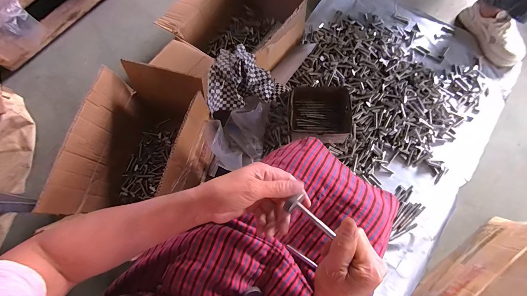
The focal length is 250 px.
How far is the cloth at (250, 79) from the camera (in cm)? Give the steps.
Opposite edges: (207, 89), (288, 89)
Real span ~ 22.3 cm
Span in pixels = 288 - 207 = 81 px
Depth = focal length * real span / span in pixels = 250 * 22.3 / 81 = 68.8 cm
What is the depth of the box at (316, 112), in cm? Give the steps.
Opposite edges: (288, 116), (351, 116)
Real span ~ 17.2 cm
Span in pixels = 351 - 288 = 63 px
Depth = focal length * real span / span in pixels = 250 * 17.2 / 63 = 68.3 cm
